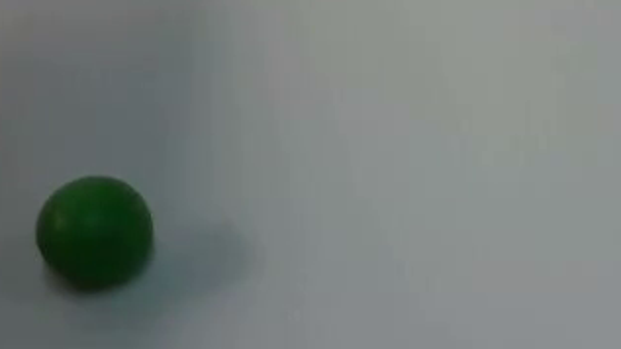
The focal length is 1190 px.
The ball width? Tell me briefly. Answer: Maybe 4.3 cm.
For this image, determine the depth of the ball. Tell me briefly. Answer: Depth: 45.7 cm.
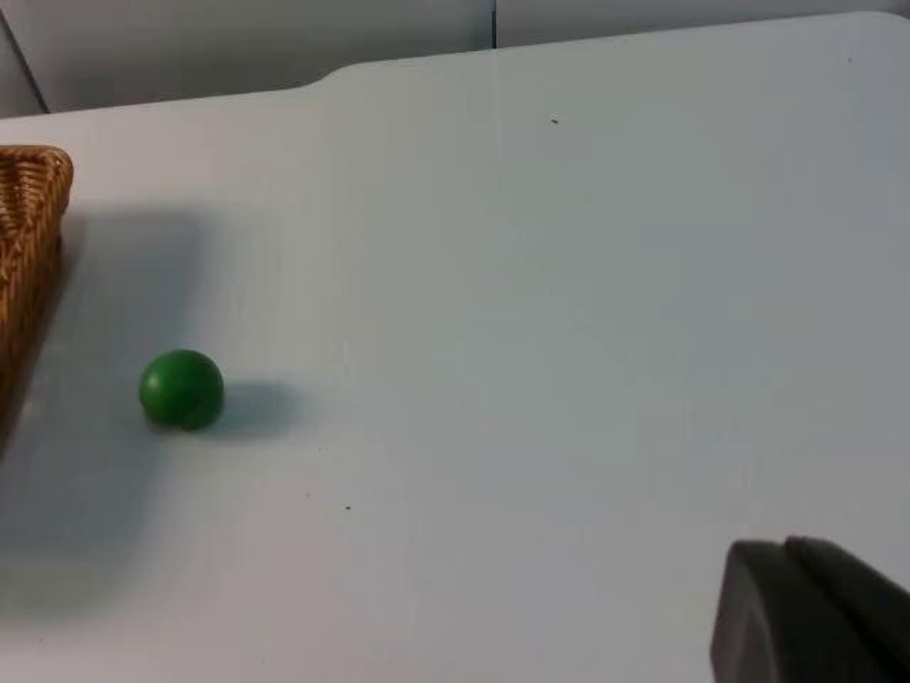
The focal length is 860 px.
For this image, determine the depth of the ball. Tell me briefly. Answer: Depth: 45.8 cm.
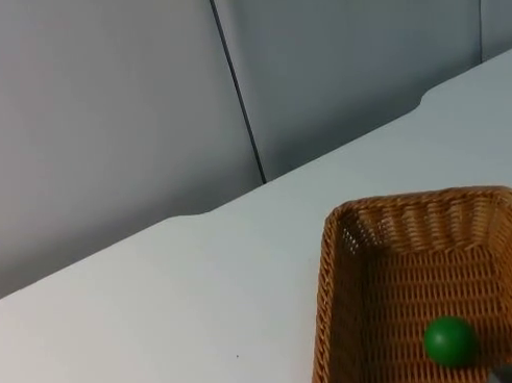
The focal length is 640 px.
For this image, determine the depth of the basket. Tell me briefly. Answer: Depth: 57.1 cm.
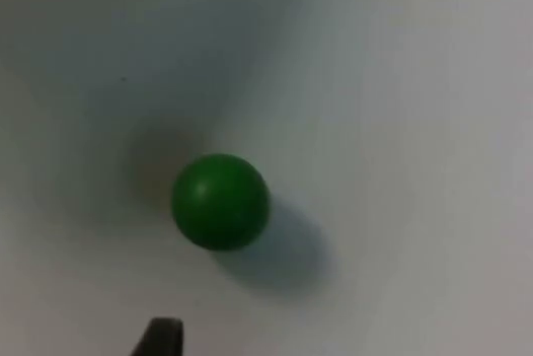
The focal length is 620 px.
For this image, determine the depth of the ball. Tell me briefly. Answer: Depth: 24.9 cm.
